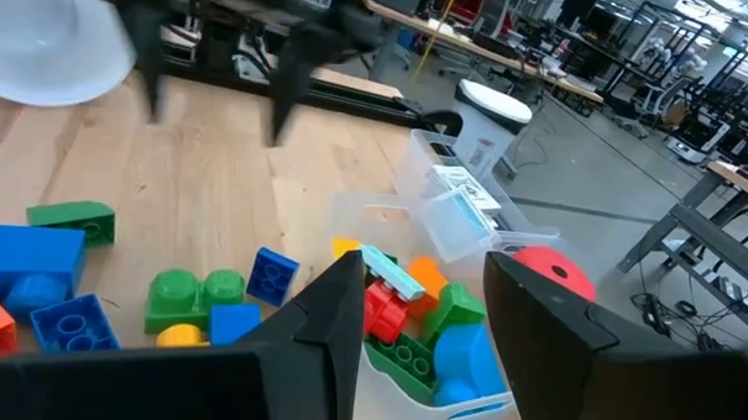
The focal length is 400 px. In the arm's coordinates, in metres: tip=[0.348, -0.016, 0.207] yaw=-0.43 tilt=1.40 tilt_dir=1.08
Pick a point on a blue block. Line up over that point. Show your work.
Blue block: pixel (71, 323)
Where the gripper would land: below the image
Gap right in the image ≈ -0.149 m
Gap up in the image ≈ 0.078 m
Image right, in the arm's axes = (cos(yaw), sin(yaw)) = (cos(-0.43), sin(-0.43)) = (0.909, -0.417)
Image up, in the arm's axes = (-sin(yaw), cos(yaw)) = (0.417, 0.909)
Move = gap right · image right + gap up · image up = -0.149 · (0.909, -0.417) + 0.078 · (0.417, 0.909) = (-0.103, 0.133) m
Target = tip + move = (0.348, -0.016) + (-0.103, 0.133) = (0.245, 0.117) m
Distance to move = √((-0.103)² + 0.133²) = 0.168 m
Already lined up (within 0.02 m)? 0.168 ≥ 0.02, so no
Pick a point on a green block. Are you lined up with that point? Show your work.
Green block: pixel (87, 215)
Where the gripper would land: below the image
Gap right in the image ≈ -0.188 m
Gap up in the image ≈ 0.156 m
Image right, in the arm's axes = (cos(yaw), sin(yaw)) = (cos(-0.43), sin(-0.43)) = (0.909, -0.417)
Image up, in the arm's axes = (-sin(yaw), cos(yaw)) = (0.417, 0.909)
Move = gap right · image right + gap up · image up = -0.188 · (0.909, -0.417) + 0.156 · (0.417, 0.909) = (-0.106, 0.220) m
Target = tip + move = (0.348, -0.016) + (-0.106, 0.220) = (0.242, 0.204) m
Distance to move = √((-0.106)² + 0.220²) = 0.244 m
Lined up (within 0.02 m)? 0.244 ≥ 0.02, so no
